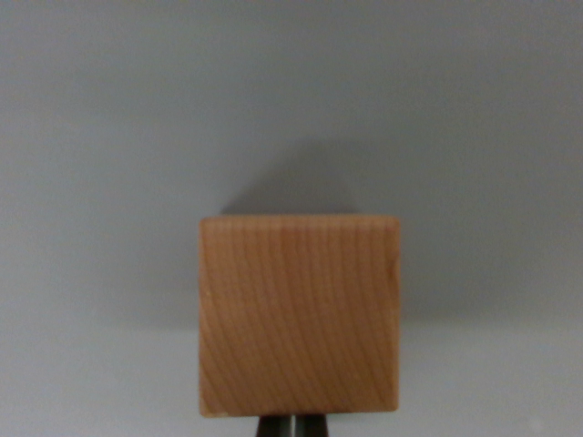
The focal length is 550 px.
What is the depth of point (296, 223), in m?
0.12
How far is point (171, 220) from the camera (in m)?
0.16
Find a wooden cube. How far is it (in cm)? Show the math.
Location: (301, 289)
Edge pixels: (200, 316), (398, 315)
Span in the image = √((398 − 200)² + (316 − 315)²) = 198 px
Real span ≈ 4.3 cm
Depth = focal length × real span ÷ span in the image = 550 × 4.3 ÷ 198 = 11.9 cm
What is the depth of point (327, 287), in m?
0.12
